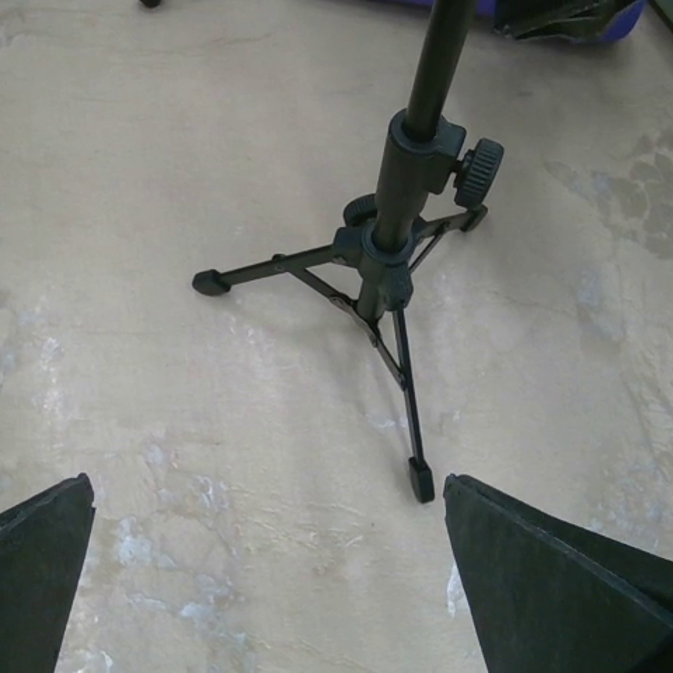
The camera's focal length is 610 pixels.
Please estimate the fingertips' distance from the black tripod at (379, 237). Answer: 5.2 inches
